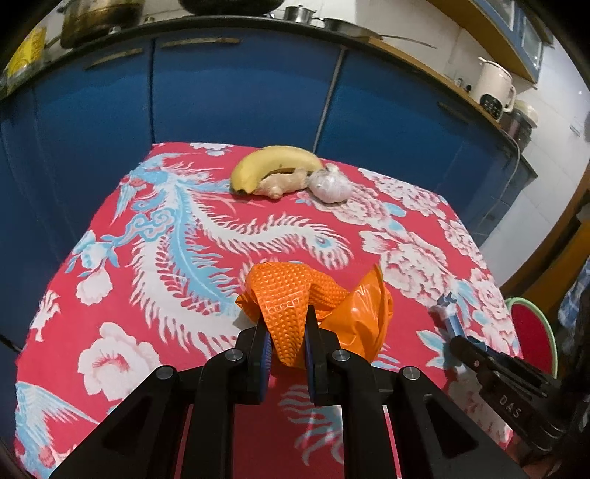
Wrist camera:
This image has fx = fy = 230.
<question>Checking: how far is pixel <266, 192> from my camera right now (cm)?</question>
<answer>Estimated at 24.7 centimetres.</answer>
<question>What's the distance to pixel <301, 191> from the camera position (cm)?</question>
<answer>It's 28.0 centimetres away.</answer>
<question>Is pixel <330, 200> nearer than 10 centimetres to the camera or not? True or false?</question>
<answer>false</answer>
